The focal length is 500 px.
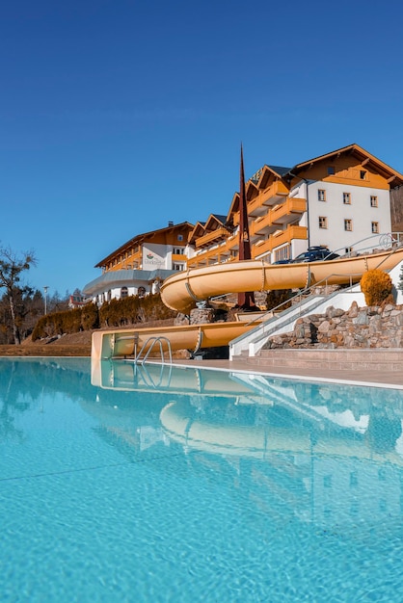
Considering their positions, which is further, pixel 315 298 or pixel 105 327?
pixel 105 327

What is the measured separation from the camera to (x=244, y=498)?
154 inches

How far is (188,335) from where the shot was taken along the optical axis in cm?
1942

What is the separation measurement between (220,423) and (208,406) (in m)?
1.64

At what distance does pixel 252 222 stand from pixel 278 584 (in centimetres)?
3839

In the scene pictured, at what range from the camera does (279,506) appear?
3740 mm

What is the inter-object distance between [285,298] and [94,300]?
39.8 metres

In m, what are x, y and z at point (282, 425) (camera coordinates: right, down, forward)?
(1.13, 1.73, 6.98)

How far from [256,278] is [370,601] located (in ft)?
58.5

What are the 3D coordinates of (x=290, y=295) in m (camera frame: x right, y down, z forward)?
(4.33, -0.30, 24.27)

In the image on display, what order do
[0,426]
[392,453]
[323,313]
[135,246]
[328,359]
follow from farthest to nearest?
[135,246]
[323,313]
[328,359]
[0,426]
[392,453]

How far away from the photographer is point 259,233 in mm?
38219

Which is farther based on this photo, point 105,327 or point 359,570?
point 105,327

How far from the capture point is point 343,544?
307 cm

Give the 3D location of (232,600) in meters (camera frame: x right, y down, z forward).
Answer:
(0.15, 1.48, 2.46)

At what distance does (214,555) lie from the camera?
295 centimetres

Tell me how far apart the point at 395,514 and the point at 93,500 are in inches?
89.5

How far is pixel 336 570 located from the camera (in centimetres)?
275

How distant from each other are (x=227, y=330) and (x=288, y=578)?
17.3m

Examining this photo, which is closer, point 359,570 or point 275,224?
point 359,570

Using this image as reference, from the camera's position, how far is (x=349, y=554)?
9.63ft

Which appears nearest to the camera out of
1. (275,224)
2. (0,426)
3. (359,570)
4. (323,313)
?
(359,570)

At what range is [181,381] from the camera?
12703 mm
